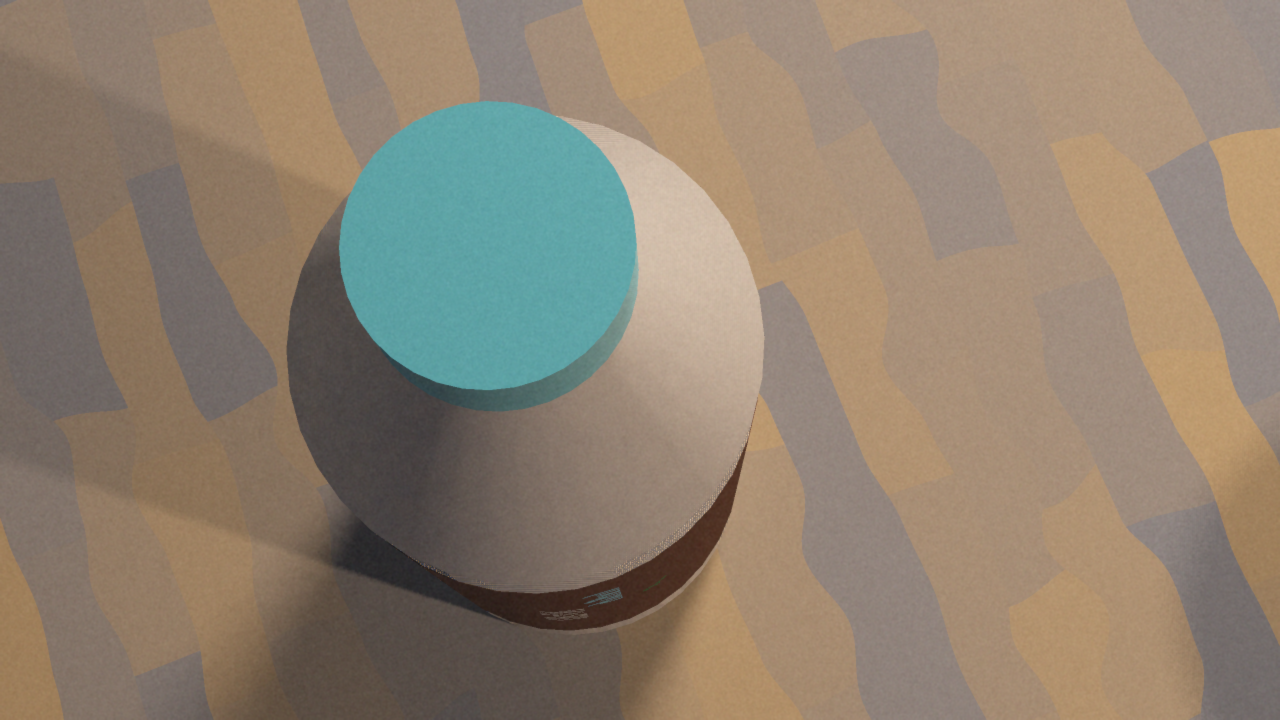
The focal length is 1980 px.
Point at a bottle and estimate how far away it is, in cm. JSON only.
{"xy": [531, 363], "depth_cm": 19.7}
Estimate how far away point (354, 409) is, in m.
0.232
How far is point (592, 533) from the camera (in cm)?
23.7
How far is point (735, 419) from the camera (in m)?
0.244
